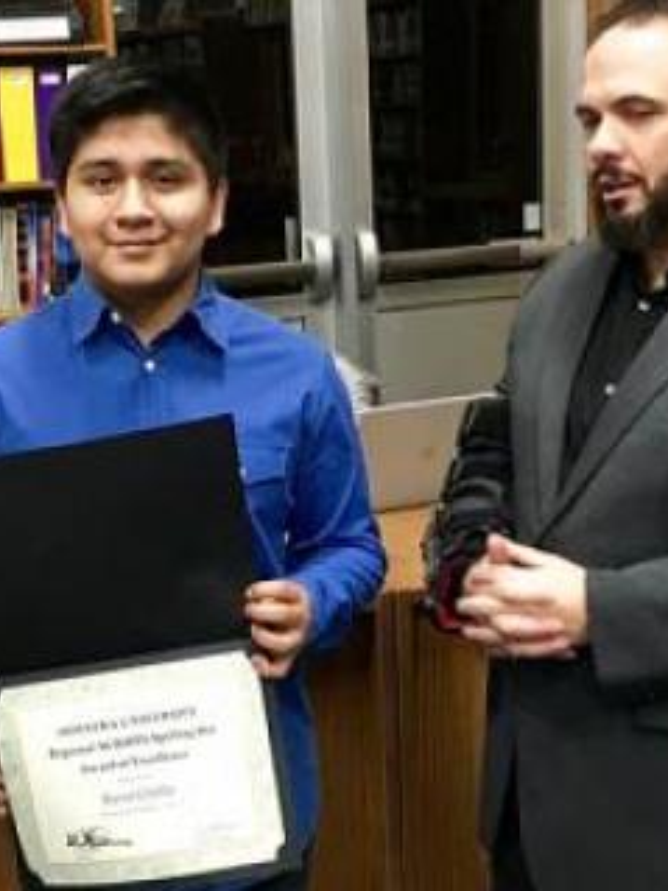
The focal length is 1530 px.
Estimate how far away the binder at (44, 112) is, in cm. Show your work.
Edge pixels: (51, 67), (43, 179)
Real size ≈ 32.8 cm
Size in pixels = √((51 − 43)² + (179 − 67)²) = 112 px
Distance from the camera = focal length × real size / size in pixels = 1530 × 32.8 / 112 = 448.1 cm
